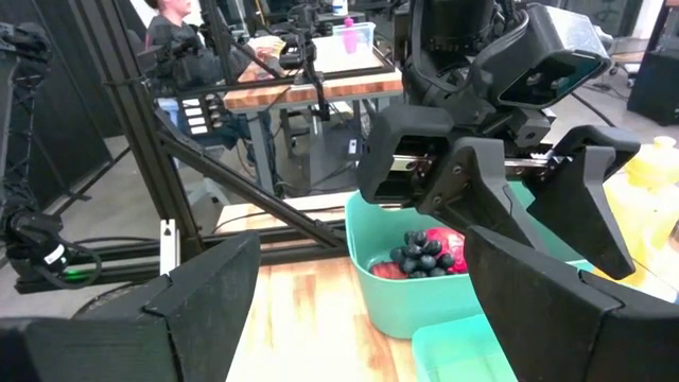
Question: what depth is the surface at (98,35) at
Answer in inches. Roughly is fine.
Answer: ~14 in

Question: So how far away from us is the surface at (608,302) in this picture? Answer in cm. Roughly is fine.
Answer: ~6 cm

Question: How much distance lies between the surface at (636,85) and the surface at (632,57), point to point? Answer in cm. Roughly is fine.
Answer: ~140 cm

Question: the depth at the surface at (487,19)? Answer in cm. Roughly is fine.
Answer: ~23 cm

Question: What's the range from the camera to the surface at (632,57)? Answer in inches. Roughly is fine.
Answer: ~147 in

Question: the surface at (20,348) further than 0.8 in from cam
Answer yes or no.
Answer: yes

